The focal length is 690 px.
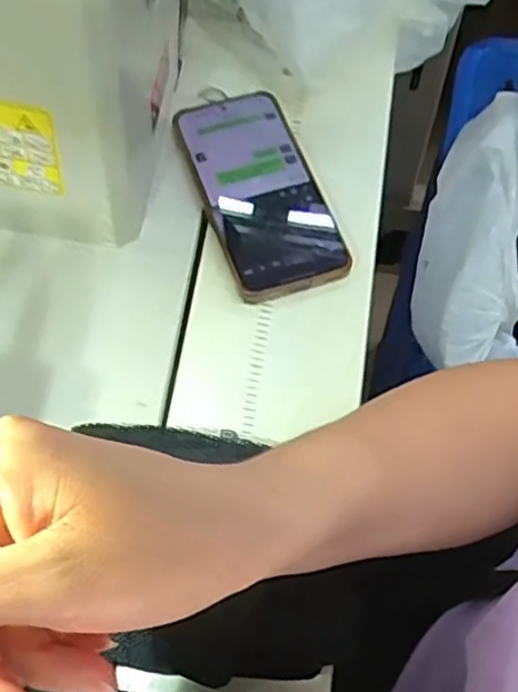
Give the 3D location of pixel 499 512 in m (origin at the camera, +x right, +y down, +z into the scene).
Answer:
(0.115, 0.080, 0.320)

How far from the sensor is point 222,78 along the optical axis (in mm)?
544

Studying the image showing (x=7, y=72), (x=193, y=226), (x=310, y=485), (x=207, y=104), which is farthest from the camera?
(x=207, y=104)

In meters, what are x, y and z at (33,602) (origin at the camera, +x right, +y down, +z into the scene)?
(-0.058, 0.066, 0.167)

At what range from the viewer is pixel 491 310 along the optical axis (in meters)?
0.60

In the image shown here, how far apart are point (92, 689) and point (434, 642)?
11.63 inches

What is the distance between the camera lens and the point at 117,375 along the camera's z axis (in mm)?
417

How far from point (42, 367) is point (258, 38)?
29.0cm

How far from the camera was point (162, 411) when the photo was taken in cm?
40.8

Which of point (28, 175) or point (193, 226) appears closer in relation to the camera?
point (28, 175)

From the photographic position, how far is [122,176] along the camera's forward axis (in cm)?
40.8

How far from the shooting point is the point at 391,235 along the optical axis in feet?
4.34

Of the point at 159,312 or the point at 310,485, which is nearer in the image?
the point at 310,485

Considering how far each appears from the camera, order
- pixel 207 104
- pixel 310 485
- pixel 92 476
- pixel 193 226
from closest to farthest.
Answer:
pixel 92 476, pixel 310 485, pixel 193 226, pixel 207 104

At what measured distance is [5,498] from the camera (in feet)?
0.58

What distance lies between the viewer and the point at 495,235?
60.3cm

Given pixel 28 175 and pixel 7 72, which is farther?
pixel 28 175

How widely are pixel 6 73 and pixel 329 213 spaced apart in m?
0.21

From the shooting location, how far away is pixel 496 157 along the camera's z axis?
647 millimetres

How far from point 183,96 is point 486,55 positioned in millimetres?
397

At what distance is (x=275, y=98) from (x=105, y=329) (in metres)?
0.21

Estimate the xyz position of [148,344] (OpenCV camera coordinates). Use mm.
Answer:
(-69, 2, 431)

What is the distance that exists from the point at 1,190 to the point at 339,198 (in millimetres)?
214
